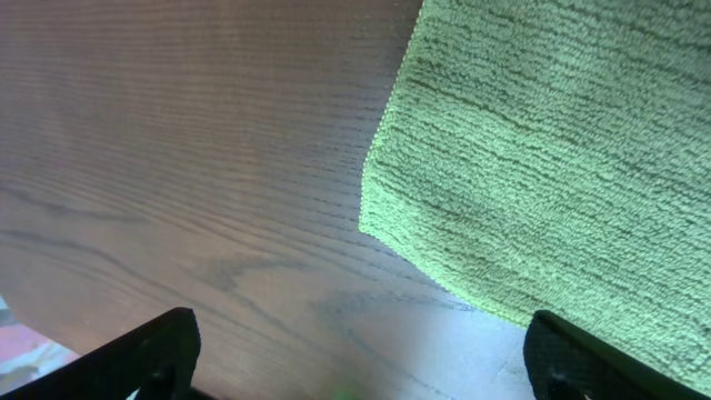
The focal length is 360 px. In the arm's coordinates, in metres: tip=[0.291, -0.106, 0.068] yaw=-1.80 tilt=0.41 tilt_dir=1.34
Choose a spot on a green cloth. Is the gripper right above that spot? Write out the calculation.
Green cloth: at (537, 176)
Spot straight below the gripper: (427, 206)
Offset right in the image ~ 0.040 m
Offset up in the image ~ 0.022 m
Image right, in the arm's axes = (cos(yaw), sin(yaw)) = (cos(-1.80), sin(-1.80)) = (-0.227, -0.974)
Image up, in the arm's axes = (-sin(yaw), cos(yaw)) = (0.974, -0.227)
Move = offset right * image right + offset up * image up = 0.040 * (-0.227, -0.974) + 0.022 * (0.974, -0.227) = (0.012, -0.044) m
New position = tip + move = (0.291, -0.106) + (0.012, -0.044) = (0.303, -0.150) m
Distance to move = sqrt(0.012**2 + (-0.044)**2) = 0.046 m
Lined up (within 0.02 m)? 0.046 >= 0.02, so no
